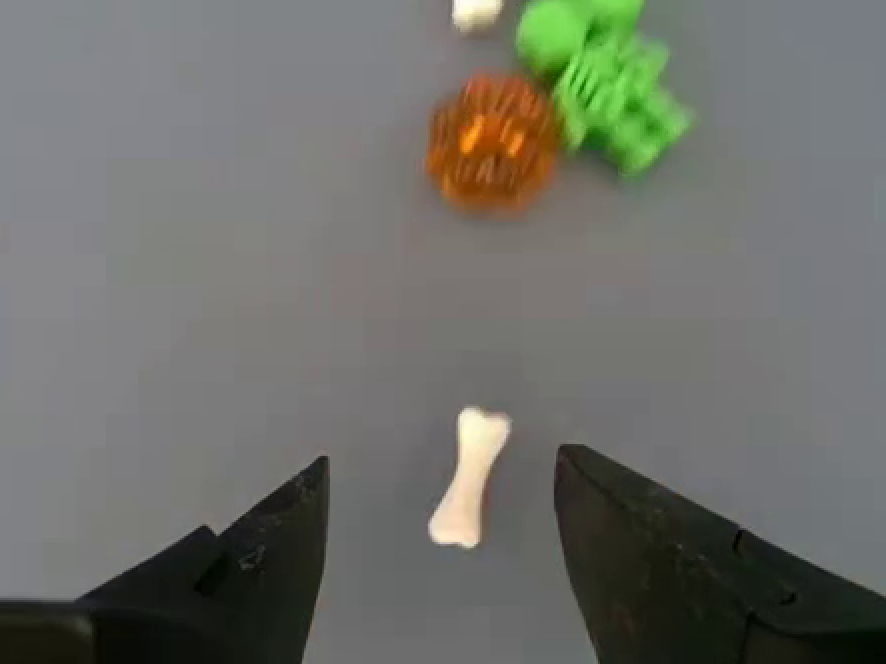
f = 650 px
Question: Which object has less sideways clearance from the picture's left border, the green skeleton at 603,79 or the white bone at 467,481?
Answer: the white bone

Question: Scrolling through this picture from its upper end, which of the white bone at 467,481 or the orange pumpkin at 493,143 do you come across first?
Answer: the orange pumpkin

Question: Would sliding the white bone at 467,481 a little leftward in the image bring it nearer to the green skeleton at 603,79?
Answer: no

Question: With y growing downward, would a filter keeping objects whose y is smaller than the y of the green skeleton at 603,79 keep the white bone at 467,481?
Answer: no

